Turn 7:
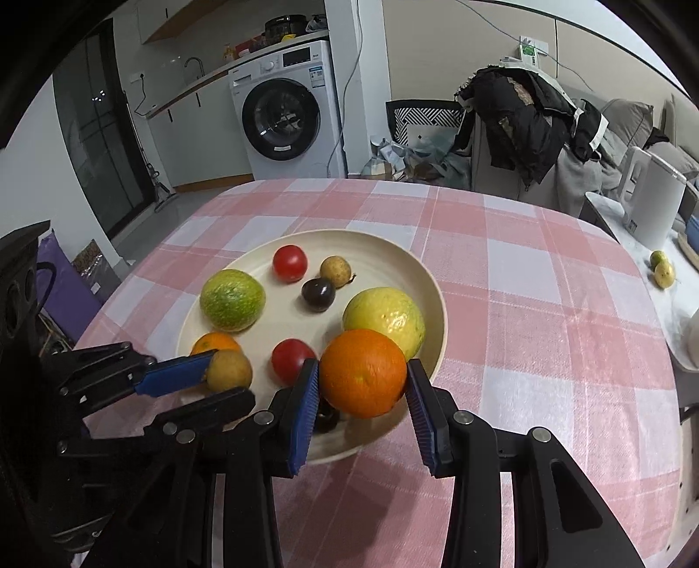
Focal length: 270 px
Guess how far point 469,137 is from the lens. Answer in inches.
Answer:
~42.7 inches
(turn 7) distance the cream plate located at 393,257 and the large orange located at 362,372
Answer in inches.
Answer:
~5.0 inches
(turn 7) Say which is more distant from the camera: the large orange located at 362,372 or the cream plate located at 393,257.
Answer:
the cream plate
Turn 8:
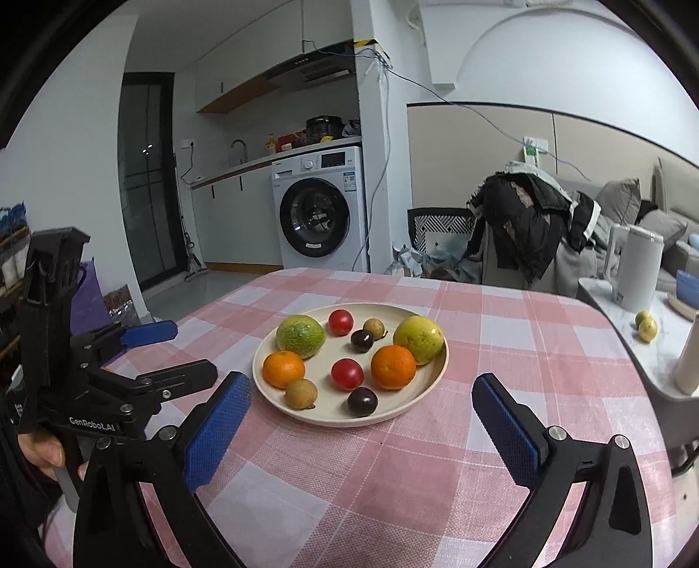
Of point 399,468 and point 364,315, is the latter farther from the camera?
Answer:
yes
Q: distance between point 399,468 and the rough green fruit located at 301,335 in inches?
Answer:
~6.3 inches
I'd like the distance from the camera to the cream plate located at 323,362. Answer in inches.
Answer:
~11.1 inches
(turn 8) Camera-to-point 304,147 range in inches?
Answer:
~54.1 inches
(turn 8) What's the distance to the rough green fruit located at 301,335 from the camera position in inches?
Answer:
~10.5 inches
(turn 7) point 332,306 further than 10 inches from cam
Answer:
no
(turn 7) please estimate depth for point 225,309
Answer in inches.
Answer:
~6.7 inches
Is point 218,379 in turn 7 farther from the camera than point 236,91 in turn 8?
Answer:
no
